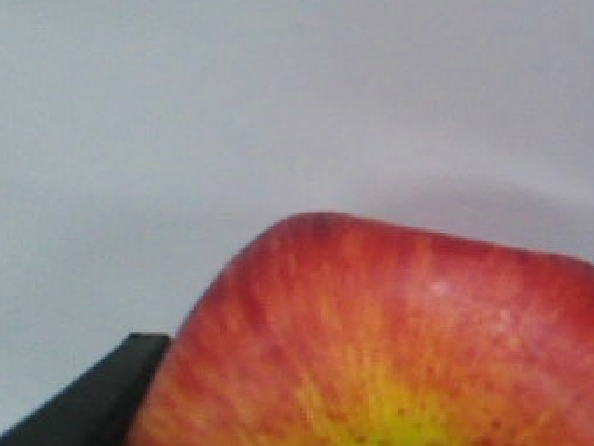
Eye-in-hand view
> Tell the distance of the fingers tips to the apple. Measure in meters. Answer in a sentence.
It's 0.034 m.
